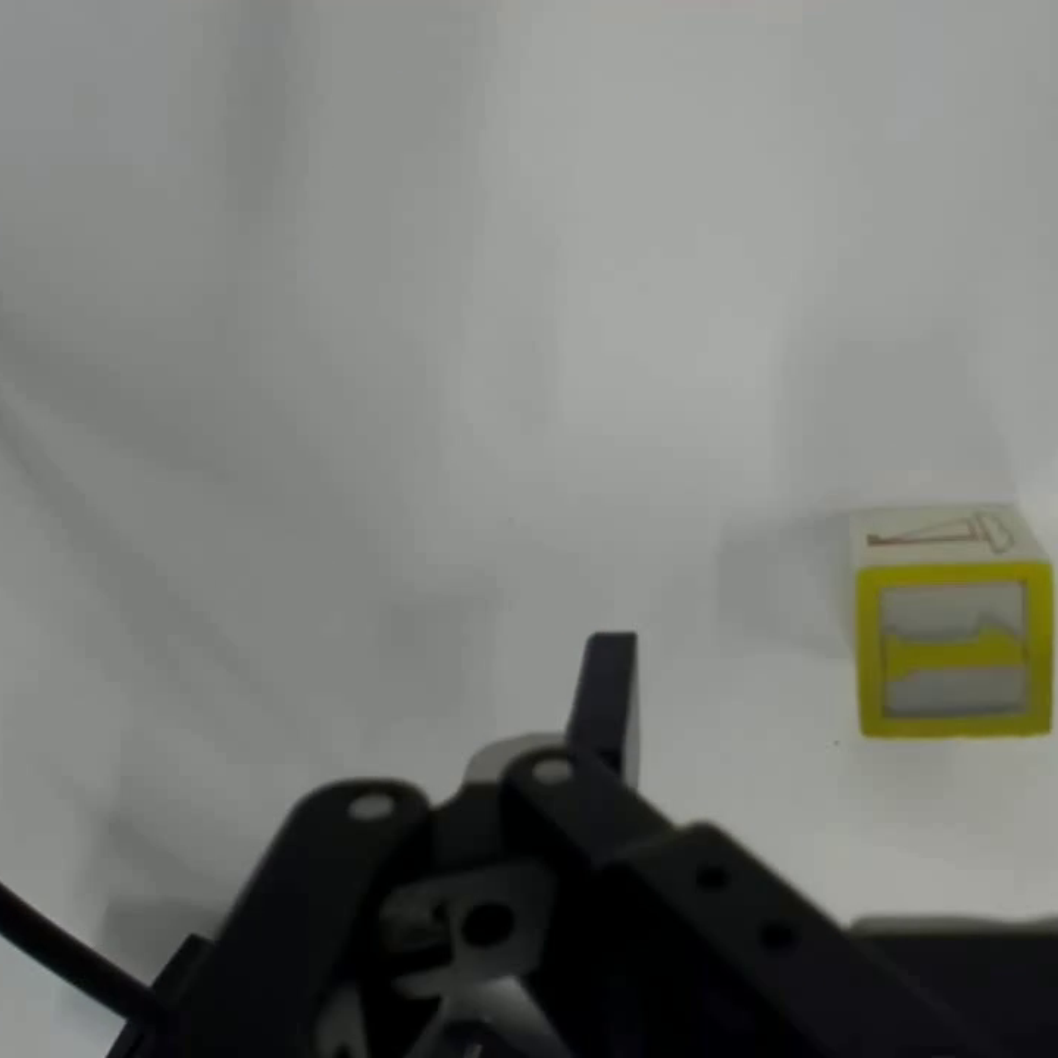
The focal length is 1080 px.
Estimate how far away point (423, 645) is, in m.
0.21
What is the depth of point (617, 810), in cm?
11.2
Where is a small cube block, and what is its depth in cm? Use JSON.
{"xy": [955, 619], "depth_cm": 16.7}
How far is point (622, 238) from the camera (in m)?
0.18
